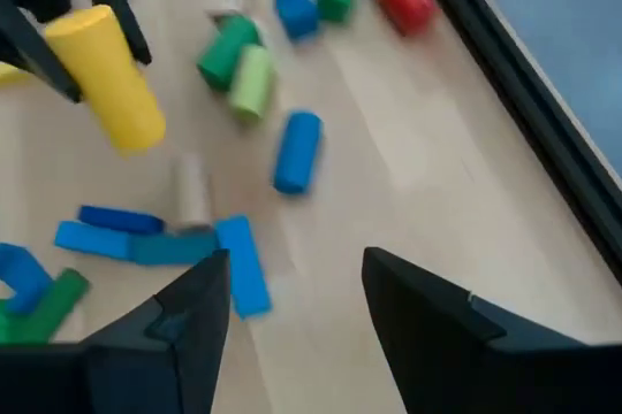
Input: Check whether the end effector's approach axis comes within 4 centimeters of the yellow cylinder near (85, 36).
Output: No.
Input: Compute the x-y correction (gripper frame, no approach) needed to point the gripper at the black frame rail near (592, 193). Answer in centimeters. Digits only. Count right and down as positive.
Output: 20.6, 2.2
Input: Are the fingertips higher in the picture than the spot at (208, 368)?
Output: Yes.
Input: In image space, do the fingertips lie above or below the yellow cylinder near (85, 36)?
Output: Below.
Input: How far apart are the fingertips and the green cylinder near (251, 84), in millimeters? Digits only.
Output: 240
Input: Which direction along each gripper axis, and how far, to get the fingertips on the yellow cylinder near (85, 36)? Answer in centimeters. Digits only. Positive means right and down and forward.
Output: -7.8, -6.6, 6.5
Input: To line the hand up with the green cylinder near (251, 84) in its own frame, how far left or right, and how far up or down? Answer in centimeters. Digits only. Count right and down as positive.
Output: -1.5, -4.0
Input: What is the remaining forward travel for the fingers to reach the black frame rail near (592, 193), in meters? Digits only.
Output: 0.131
